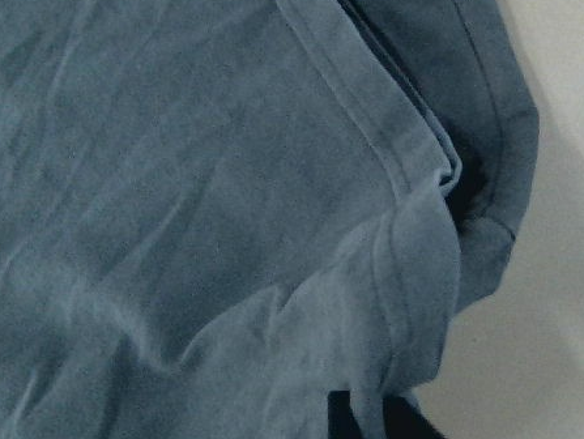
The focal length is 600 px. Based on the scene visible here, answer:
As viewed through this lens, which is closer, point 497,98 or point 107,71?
point 497,98

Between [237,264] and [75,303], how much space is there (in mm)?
72

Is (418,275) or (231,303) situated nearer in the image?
(418,275)

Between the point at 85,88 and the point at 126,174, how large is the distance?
0.143ft

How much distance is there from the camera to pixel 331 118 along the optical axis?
0.729 ft

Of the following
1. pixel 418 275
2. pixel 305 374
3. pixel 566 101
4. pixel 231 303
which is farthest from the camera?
pixel 231 303

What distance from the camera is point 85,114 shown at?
26.0 cm

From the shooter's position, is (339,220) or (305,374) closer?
(305,374)

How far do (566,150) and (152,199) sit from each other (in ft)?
0.514

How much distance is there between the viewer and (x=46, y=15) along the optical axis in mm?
273

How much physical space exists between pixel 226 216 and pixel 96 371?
0.080m

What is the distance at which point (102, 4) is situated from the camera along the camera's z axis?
0.262 meters

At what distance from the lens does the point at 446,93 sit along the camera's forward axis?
209mm

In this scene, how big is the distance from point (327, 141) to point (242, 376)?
9.0cm

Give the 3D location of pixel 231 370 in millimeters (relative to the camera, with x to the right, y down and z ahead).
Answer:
(-22, 54, 221)

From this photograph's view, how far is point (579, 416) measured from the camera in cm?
19.6

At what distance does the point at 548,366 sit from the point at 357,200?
0.086 meters

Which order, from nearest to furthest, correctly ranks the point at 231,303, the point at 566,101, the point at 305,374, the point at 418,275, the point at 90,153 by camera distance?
the point at 418,275 < the point at 305,374 < the point at 566,101 < the point at 231,303 < the point at 90,153

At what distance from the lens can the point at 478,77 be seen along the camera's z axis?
0.205 meters

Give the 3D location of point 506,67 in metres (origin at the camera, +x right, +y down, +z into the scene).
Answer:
(0.073, -0.052, 0.202)

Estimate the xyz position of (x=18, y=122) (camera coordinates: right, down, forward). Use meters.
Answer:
(-0.118, -0.042, 0.270)

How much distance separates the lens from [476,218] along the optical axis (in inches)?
7.60

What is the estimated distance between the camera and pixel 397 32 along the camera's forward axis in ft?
0.711
